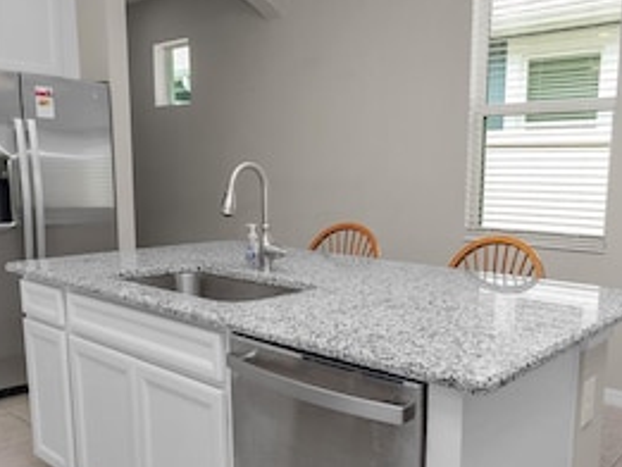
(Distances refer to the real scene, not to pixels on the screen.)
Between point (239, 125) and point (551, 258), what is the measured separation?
8.72 feet

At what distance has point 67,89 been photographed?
11.8 ft

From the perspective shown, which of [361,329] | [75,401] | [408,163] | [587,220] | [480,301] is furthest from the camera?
[408,163]

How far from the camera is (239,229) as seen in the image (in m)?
5.09

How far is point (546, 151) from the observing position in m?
3.39

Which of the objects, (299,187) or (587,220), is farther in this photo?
(299,187)

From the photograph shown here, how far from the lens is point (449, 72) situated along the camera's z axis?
146 inches

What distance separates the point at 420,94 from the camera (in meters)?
3.86

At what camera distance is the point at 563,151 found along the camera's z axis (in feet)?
10.9

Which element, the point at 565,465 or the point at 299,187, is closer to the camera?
the point at 565,465

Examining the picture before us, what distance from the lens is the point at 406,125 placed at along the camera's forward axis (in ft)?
13.0

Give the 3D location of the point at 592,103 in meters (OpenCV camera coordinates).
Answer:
(1.43, -0.65, 3.16)

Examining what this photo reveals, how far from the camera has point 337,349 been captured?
127cm

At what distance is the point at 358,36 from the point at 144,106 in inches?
101

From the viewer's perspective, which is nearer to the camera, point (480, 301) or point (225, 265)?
point (480, 301)

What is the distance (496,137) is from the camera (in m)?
3.59

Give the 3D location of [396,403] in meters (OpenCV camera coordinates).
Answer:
(0.17, 0.32, 1.18)

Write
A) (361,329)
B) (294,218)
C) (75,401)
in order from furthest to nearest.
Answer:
(294,218)
(75,401)
(361,329)

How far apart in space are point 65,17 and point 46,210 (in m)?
1.22

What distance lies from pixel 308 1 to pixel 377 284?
3052mm

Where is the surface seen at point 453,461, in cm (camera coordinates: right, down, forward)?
(27, 42, 113)

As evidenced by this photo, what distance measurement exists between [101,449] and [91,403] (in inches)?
5.9

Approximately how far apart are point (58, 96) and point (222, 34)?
189 cm
